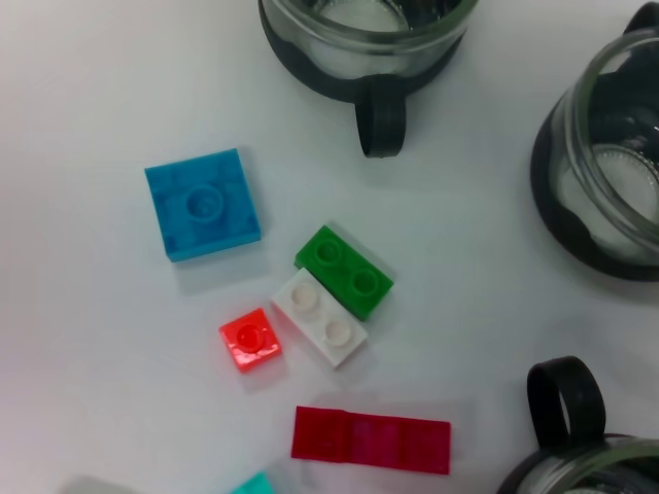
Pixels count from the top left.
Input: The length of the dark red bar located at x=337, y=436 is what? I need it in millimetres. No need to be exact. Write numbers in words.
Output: Forty-eight millimetres
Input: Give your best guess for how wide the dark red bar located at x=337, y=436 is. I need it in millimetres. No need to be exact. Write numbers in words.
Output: Fourteen millimetres
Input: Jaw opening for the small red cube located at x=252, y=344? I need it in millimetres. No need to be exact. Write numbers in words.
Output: Fifteen millimetres
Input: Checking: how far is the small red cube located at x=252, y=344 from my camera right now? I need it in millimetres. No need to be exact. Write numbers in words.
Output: One hundred ninety-seven millimetres
